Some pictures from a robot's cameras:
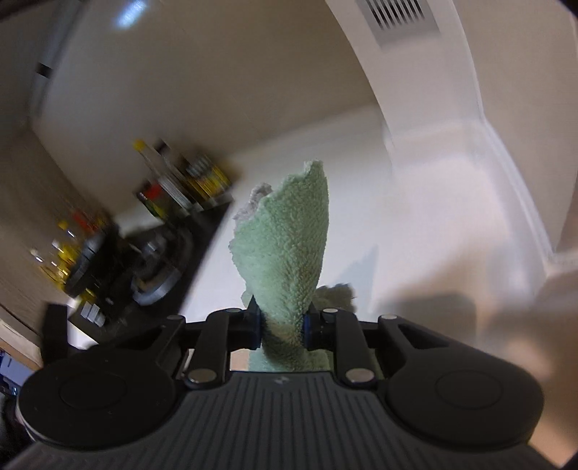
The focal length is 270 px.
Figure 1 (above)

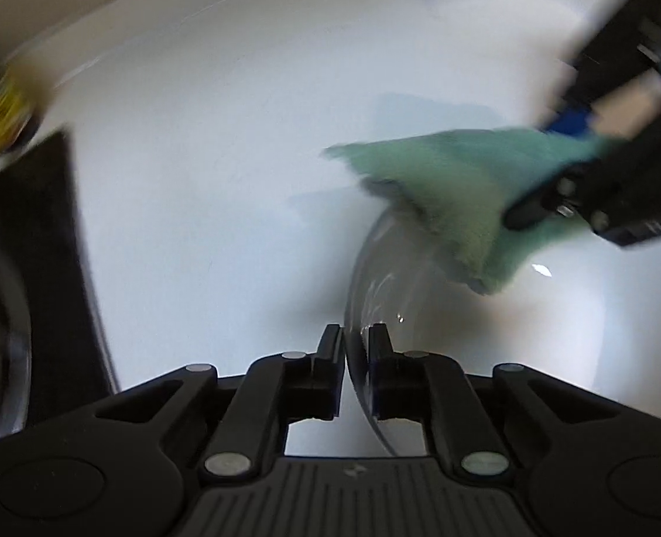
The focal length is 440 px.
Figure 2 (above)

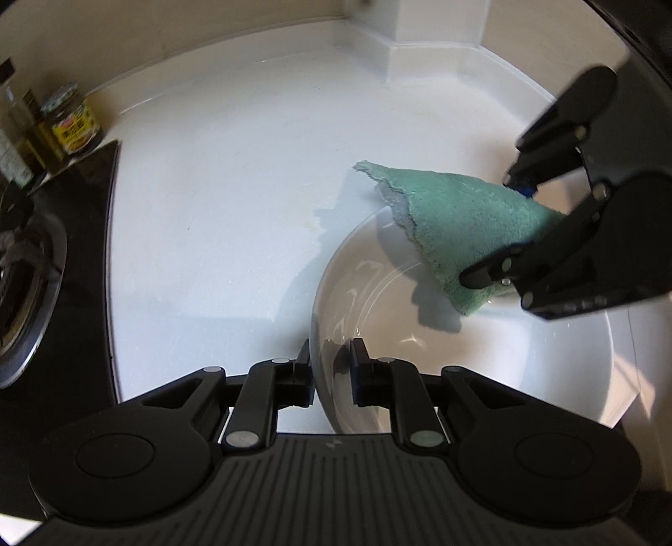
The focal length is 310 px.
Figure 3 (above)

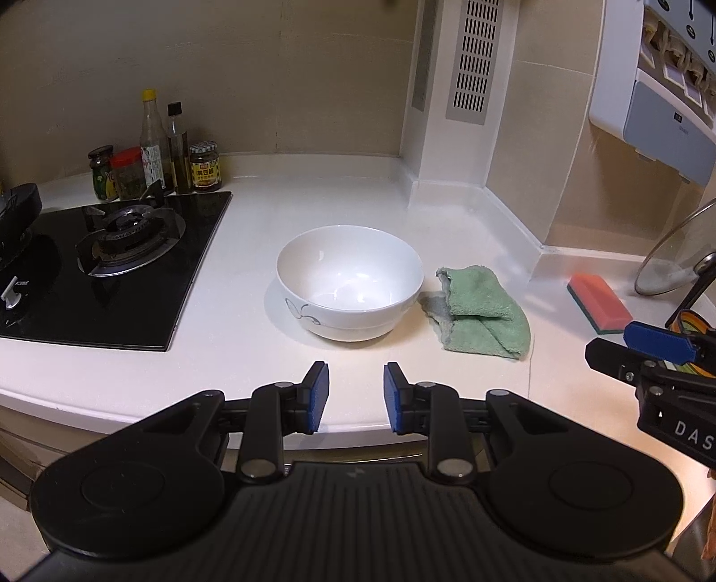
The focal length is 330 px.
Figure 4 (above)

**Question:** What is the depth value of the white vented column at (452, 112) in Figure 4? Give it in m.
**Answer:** Roughly 0.541 metres from the viewpoint.

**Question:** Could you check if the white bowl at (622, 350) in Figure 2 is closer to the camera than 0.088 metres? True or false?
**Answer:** false

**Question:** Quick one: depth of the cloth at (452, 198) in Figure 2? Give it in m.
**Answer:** Around 0.191 metres.

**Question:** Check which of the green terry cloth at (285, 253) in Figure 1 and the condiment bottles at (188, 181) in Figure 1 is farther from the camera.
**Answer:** I think the condiment bottles.

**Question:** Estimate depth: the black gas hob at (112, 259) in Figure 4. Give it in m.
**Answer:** Maybe 0.415 metres.

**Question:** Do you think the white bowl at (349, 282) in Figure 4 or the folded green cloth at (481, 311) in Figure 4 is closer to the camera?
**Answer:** Should be the folded green cloth.

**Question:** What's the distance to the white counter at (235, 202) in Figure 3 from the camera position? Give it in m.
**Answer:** About 0.233 metres from the camera.

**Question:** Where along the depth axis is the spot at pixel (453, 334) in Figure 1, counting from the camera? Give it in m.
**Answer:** That's 0.194 metres.

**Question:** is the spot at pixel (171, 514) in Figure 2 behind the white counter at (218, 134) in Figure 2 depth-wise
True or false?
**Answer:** false

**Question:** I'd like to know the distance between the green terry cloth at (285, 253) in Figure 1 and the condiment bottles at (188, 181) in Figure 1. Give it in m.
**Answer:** About 0.589 metres.

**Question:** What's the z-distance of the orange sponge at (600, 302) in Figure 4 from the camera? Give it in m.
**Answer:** Around 0.411 metres.

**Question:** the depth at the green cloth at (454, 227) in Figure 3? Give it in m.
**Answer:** About 0.160 metres.

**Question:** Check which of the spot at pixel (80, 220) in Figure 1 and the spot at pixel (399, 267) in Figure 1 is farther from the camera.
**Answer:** The spot at pixel (80, 220) in Figure 1, it's more distant.

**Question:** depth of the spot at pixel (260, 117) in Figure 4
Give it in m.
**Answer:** Somewhere near 0.633 metres.

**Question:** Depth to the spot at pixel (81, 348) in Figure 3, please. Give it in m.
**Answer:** 0.170 metres from the camera.

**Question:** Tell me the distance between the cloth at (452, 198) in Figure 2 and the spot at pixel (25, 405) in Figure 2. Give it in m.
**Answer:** The distance is about 0.278 metres.

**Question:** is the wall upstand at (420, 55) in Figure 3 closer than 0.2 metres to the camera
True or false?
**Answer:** false

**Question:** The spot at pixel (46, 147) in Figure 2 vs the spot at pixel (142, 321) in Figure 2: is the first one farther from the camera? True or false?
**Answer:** true

